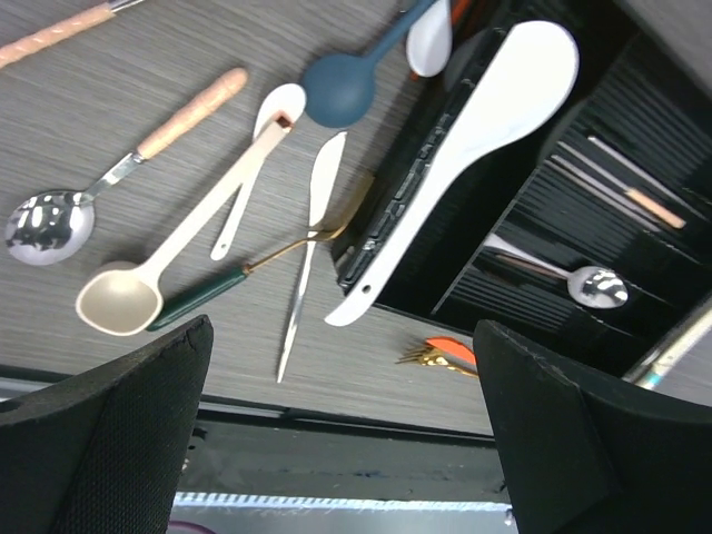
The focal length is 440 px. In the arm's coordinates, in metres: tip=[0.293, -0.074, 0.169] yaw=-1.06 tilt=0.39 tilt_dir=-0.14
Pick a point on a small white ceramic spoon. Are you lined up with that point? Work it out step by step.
Small white ceramic spoon: pixel (428, 43)
Spot straight below the gripper: (289, 168)
Error right in the picture: about 0.082 m
Error up in the picture: about 0.071 m
Picture right, in the arm's axes = (cos(yaw), sin(yaw)) = (cos(-1.06), sin(-1.06)) = (0.489, -0.872)
Picture up, in the arm's axes = (-sin(yaw), cos(yaw)) = (0.872, 0.489)
Move = error right * picture right + error up * picture up = 0.082 * (0.489, -0.872) + 0.071 * (0.872, 0.489) = (0.102, -0.037) m
Target = tip + move = (0.293, -0.074) + (0.102, -0.037) = (0.395, -0.111) m
Distance to move = sqrt(0.102^2 + (-0.037)^2) = 0.109 m
Lined up (within 0.02 m)? 0.109 >= 0.02, so no
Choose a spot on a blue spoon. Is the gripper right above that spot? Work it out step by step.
Blue spoon: pixel (339, 82)
Spot straight below the gripper: (289, 168)
Error right in the picture: about 0.029 m
Error up in the picture: about 0.052 m
Picture right, in the arm's axes = (cos(yaw), sin(yaw)) = (cos(-1.06), sin(-1.06)) = (0.489, -0.872)
Picture up, in the arm's axes = (-sin(yaw), cos(yaw)) = (0.872, 0.489)
Move = error right * picture right + error up * picture up = 0.029 * (0.489, -0.872) + 0.052 * (0.872, 0.489) = (0.060, 0.000) m
Target = tip + move = (0.293, -0.074) + (0.060, 0.000) = (0.353, -0.074) m
Distance to move = sqrt(0.060^2 + 0.000^2) = 0.060 m
Lined up (within 0.02 m)? 0.060 >= 0.02, so no
